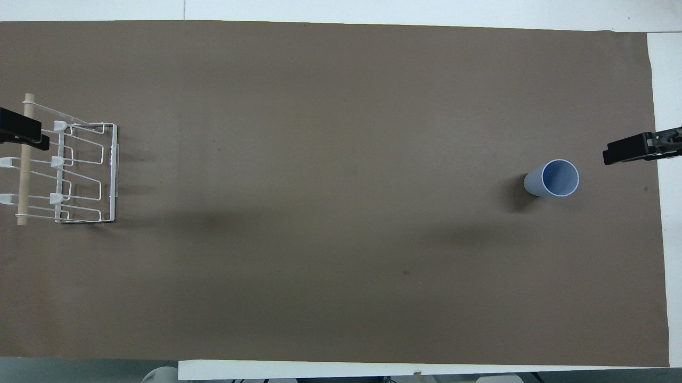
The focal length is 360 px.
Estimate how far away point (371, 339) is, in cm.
82.1
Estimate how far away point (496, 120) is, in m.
0.873
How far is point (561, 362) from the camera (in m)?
0.816
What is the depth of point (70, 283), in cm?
82.3
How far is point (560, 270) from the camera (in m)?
0.842
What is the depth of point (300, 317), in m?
0.823
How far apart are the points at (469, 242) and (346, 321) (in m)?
0.337
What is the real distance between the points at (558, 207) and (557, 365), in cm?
35.7
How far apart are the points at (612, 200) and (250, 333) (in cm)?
89.2
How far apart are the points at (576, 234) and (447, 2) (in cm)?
63.6
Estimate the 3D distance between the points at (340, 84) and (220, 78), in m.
0.288
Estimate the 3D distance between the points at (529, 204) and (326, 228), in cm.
47.9
